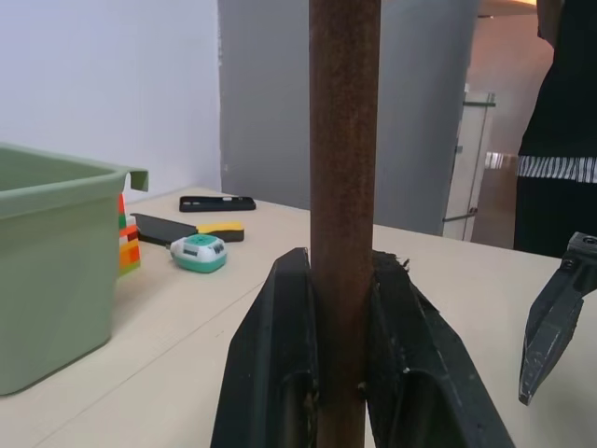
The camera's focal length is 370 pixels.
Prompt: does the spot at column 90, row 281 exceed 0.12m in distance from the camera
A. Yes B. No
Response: A. Yes

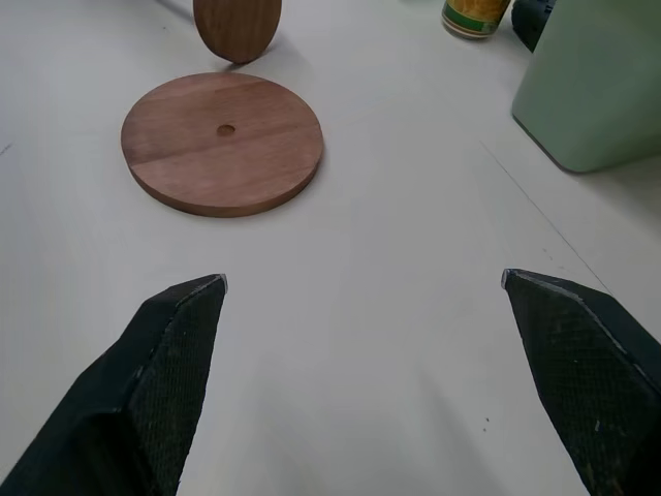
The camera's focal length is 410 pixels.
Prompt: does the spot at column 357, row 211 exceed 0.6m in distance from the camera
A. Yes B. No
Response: B. No

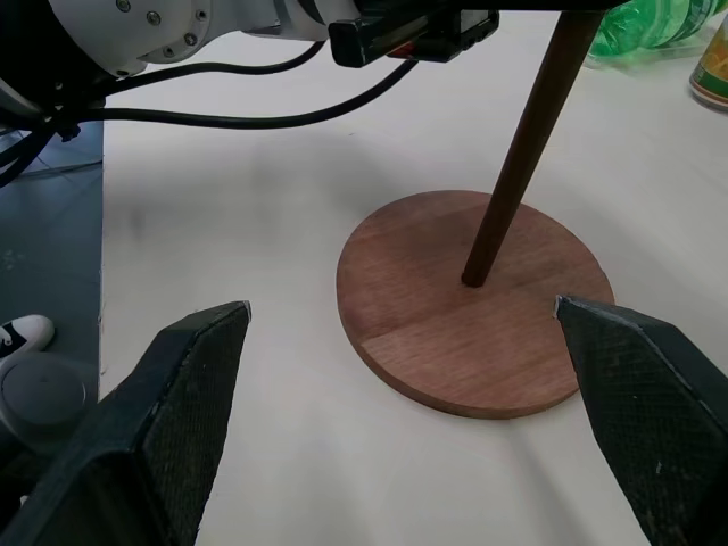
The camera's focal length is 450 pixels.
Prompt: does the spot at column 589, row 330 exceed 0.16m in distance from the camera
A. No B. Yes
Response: A. No

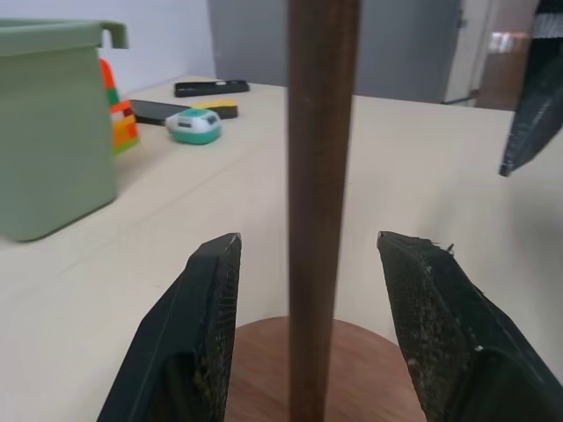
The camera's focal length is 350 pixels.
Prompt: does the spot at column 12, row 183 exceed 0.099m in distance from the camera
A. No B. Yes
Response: B. Yes

